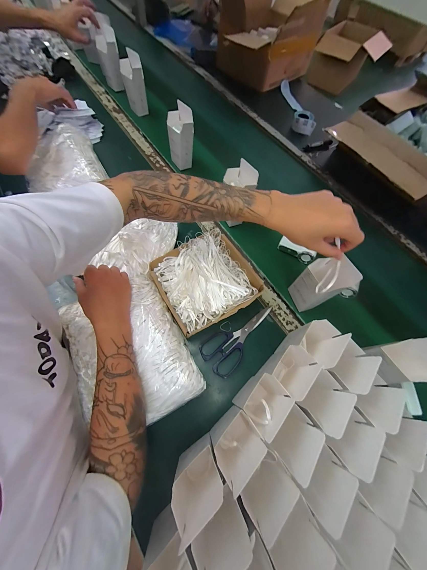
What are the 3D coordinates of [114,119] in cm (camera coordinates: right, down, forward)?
(-34.6, -58.1, 71.5)

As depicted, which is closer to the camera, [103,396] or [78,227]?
[78,227]

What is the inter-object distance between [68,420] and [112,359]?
0.293ft

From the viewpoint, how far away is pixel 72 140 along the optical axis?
53.9cm

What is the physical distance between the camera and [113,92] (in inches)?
31.94

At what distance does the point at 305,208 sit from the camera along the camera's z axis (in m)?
0.279

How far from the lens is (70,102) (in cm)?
64.9

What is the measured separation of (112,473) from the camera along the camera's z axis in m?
0.265

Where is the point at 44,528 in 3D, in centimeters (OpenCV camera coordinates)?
(-15.2, 21.9, 18.3)

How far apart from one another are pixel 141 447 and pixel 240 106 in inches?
44.11

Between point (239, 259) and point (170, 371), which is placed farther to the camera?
point (239, 259)

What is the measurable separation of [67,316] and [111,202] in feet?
0.863

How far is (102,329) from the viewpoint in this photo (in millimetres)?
327

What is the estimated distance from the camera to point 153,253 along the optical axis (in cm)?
47.7

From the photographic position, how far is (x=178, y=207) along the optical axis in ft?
1.004

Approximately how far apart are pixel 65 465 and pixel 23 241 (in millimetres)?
262

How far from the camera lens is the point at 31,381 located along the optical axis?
0.710 feet

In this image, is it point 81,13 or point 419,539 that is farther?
point 81,13

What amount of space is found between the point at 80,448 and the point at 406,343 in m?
0.526

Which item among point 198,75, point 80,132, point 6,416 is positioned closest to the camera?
point 6,416

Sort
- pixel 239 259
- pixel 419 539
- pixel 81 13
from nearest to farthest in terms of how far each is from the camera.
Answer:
pixel 419 539
pixel 239 259
pixel 81 13

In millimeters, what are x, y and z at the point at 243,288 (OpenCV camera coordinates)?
(66, 8, 446)

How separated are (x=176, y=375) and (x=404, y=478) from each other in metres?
0.320
